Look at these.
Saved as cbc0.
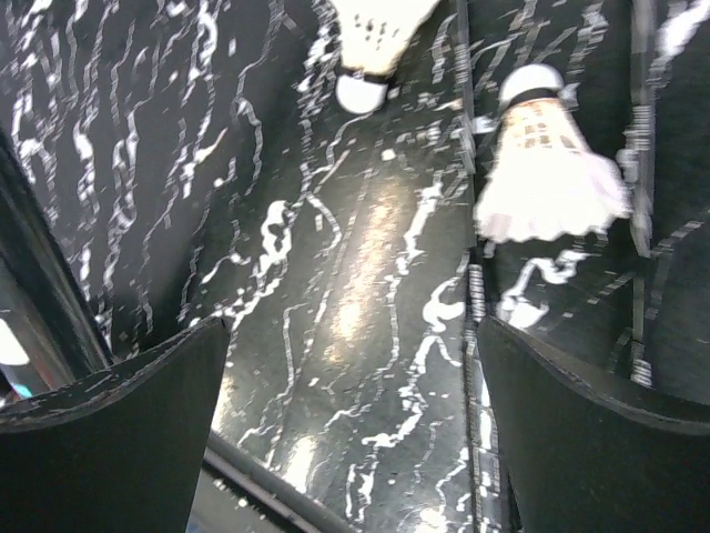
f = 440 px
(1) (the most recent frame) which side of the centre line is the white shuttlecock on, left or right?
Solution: Right.
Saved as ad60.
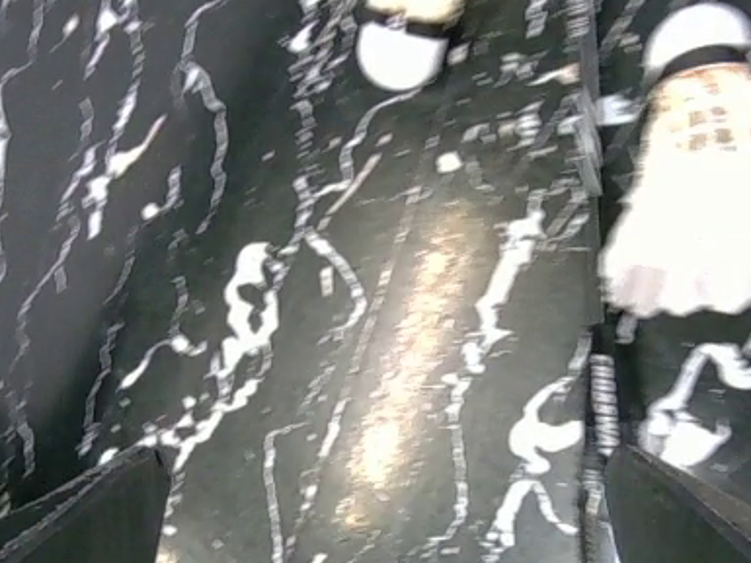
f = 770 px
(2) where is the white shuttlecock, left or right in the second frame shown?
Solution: Right.
